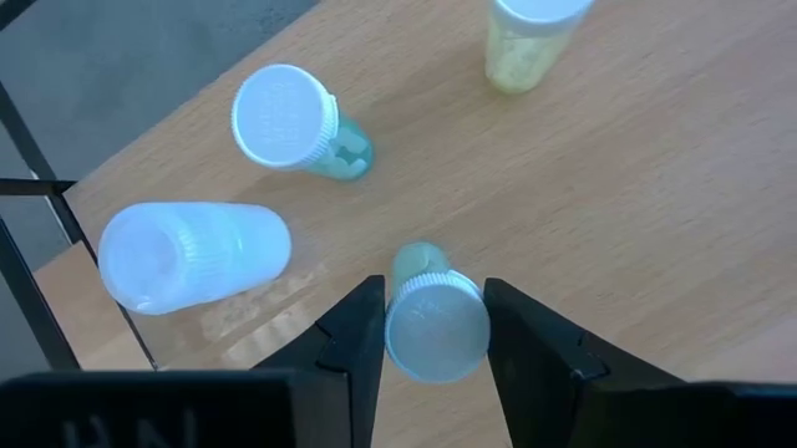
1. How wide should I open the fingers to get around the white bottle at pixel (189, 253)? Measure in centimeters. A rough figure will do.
3 centimeters.
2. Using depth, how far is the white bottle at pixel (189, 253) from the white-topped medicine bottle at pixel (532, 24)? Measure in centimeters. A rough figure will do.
11 centimeters.
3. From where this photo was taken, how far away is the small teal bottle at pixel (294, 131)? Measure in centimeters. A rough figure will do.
10 centimeters.
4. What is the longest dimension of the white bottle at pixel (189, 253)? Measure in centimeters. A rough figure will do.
6 centimeters.
